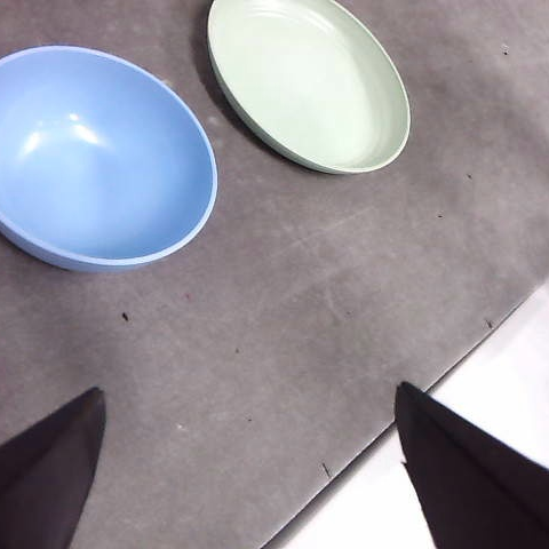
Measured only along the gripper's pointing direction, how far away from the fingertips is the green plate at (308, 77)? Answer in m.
0.398
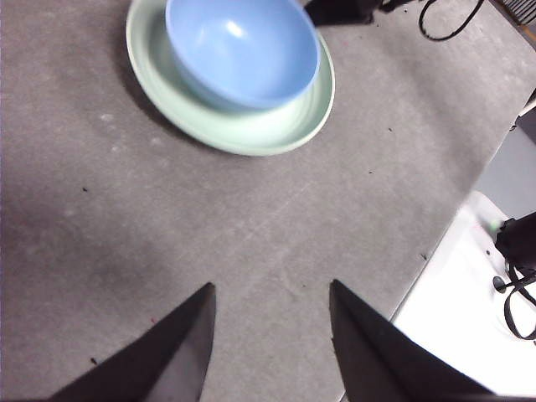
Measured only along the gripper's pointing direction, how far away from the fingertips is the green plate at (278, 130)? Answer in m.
0.286
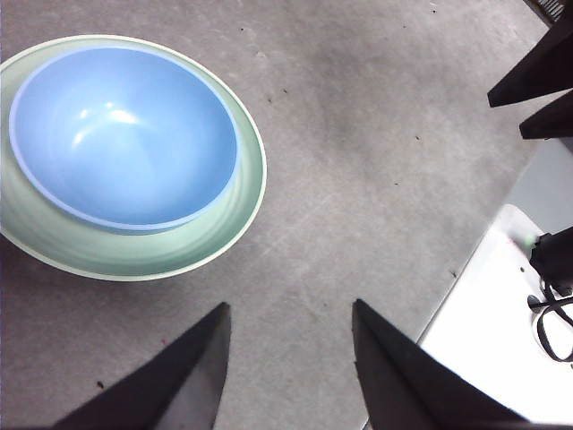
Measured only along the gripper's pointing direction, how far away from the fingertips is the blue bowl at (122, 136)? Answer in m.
0.200
